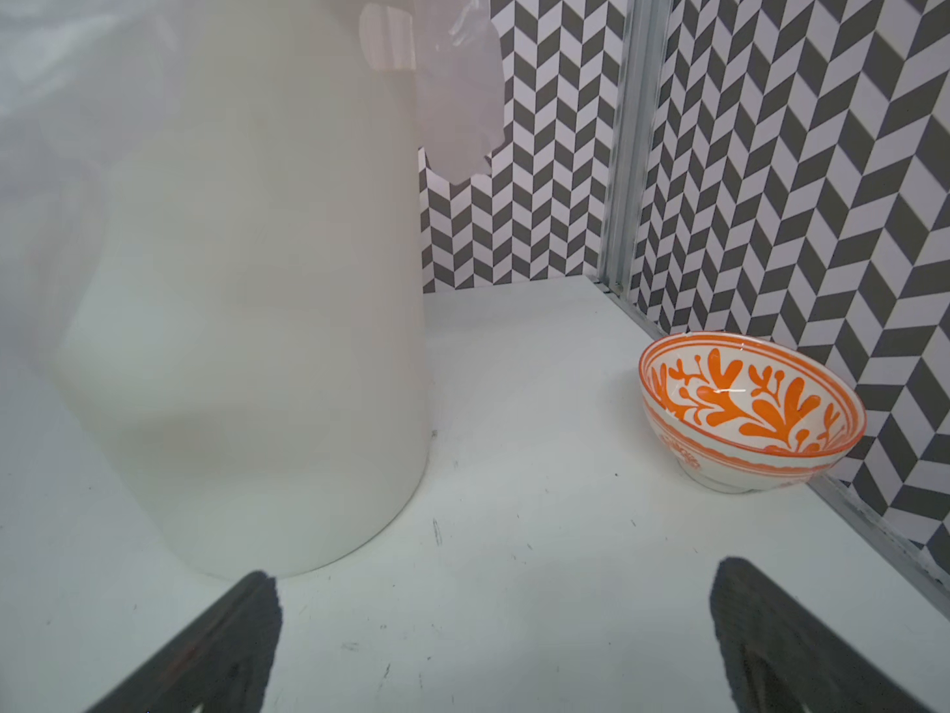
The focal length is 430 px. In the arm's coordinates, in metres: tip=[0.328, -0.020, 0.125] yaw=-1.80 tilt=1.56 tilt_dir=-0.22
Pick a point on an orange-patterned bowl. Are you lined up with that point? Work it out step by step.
Orange-patterned bowl: pixel (752, 410)
Where the gripper would land if lowered straight down: below the picture
Offset right in the picture ≈ 0.189 m
Offset up in the picture ≈ 0.181 m
Picture right, in the arm's axes = (cos(yaw), sin(yaw)) = (cos(-1.80), sin(-1.80)) = (-0.227, -0.974)
Picture up, in the arm's axes = (-sin(yaw), cos(yaw)) = (0.974, -0.227)
Move = offset right × picture right + offset up × picture up = 0.189 × (-0.227, -0.974) + 0.181 × (0.974, -0.227) = (0.133, -0.225) m
New position = tip + move = (0.328, -0.020) + (0.133, -0.225) = (0.461, -0.245) m
Length of the move = √(0.133² + (-0.225)²) = 0.261 m
Lined up (within 0.02 m)? 0.261 ≥ 0.02, so no
